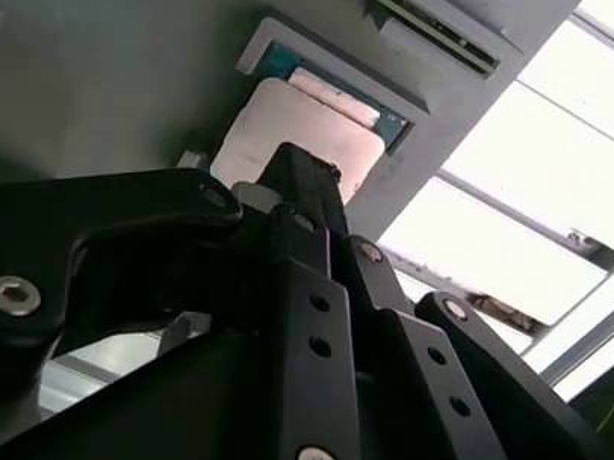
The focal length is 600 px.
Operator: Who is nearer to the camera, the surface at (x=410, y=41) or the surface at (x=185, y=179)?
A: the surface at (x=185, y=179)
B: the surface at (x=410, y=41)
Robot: A
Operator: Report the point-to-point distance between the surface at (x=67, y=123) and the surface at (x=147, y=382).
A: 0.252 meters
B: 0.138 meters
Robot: B
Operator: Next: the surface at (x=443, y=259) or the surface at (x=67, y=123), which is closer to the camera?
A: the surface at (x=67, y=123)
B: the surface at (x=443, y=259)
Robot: A
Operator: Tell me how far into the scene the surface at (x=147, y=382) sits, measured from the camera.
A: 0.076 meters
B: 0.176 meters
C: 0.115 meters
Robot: A
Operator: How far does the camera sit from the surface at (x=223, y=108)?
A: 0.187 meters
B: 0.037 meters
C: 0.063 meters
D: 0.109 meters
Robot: A
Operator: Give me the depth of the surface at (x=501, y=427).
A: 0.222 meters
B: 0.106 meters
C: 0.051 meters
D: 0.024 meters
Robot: B
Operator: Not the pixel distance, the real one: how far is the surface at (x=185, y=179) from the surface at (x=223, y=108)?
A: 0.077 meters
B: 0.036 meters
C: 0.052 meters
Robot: A
